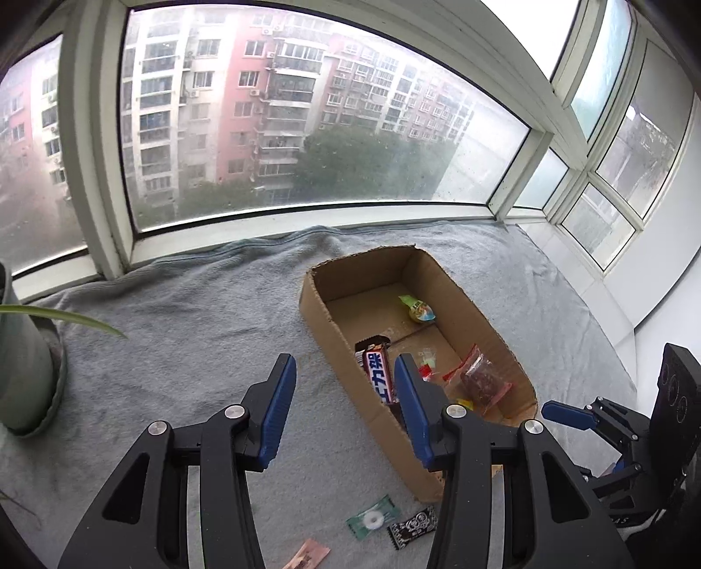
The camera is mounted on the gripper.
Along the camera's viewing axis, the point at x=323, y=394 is 25 cm out.
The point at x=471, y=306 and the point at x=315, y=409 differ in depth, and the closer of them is the point at x=315, y=409.
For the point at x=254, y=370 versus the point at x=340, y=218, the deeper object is the point at x=340, y=218.
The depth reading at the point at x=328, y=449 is 21 cm.
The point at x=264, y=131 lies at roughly 28 cm from the camera.
